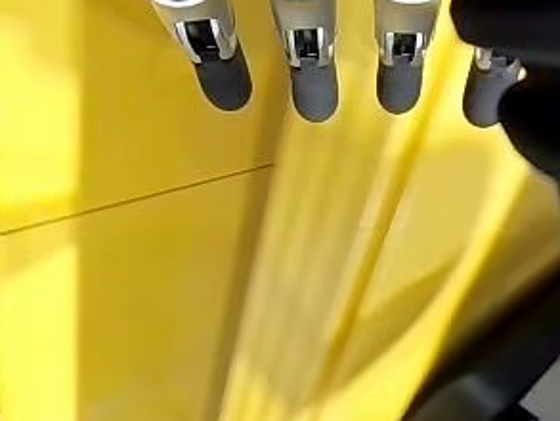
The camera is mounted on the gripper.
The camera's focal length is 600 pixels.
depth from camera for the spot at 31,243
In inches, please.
Roughly 19.6 inches from the viewpoint.
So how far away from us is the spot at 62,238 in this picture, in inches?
That's 20.3 inches.
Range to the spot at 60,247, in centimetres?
51.7 centimetres from the camera.
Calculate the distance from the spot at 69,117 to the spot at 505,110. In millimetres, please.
approx 443 millimetres
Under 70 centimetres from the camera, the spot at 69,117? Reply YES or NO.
YES
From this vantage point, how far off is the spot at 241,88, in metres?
Somewhere near 0.157 metres.
